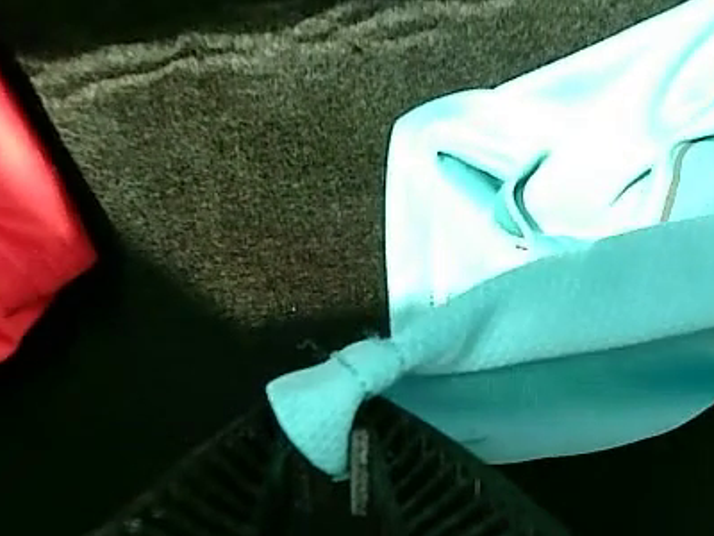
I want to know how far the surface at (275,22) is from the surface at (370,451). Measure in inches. 4.9 in
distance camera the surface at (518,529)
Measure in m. 0.096 m
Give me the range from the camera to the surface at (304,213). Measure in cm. 22.4 cm
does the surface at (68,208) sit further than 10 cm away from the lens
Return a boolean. True
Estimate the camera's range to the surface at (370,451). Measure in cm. 12.2 cm
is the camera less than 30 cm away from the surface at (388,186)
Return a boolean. True
